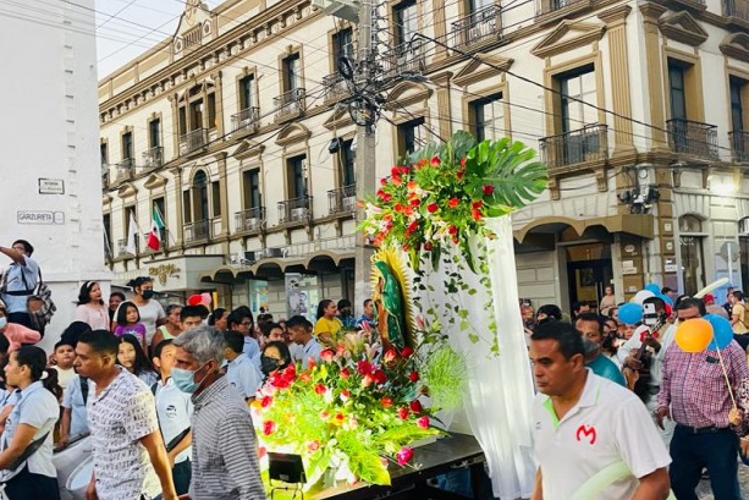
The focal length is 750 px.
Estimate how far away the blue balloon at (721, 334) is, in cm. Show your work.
Edge pixels: (717, 314), (717, 350)
Physical size ≈ 26.6 cm
Size in the image = 350 − 314 = 36 px
Distance = focal length × physical size ÷ size in the image = 750 × 26.6 ÷ 36 = 554.2 cm
